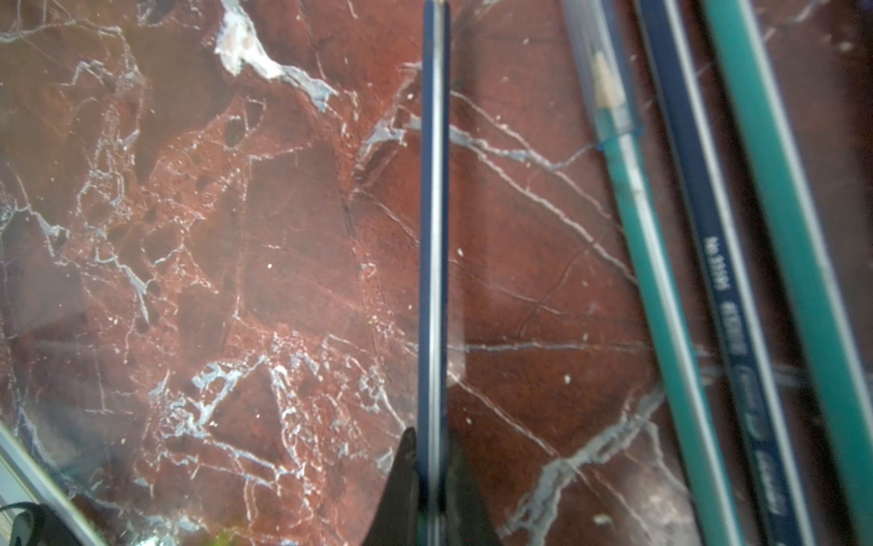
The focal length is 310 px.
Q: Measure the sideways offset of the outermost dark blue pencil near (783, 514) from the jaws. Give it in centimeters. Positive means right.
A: 7.7
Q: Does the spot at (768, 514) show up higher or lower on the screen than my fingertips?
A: lower
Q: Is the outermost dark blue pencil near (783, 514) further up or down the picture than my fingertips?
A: down
